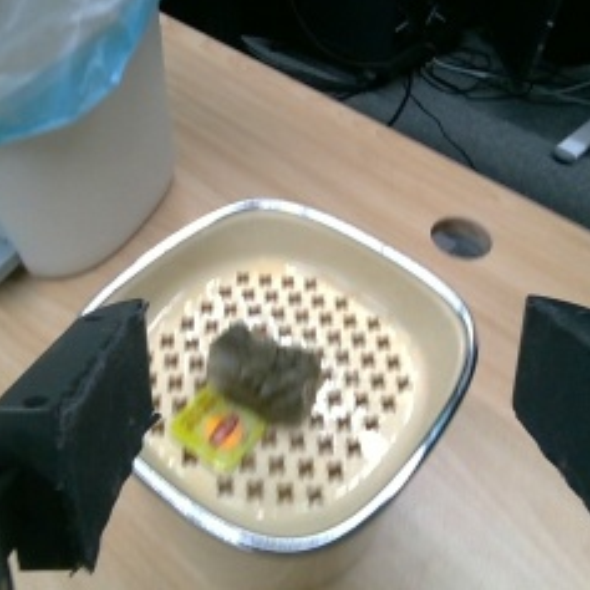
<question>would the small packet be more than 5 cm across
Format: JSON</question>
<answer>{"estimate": false}</answer>
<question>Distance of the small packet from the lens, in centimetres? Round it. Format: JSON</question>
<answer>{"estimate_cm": 21}</answer>
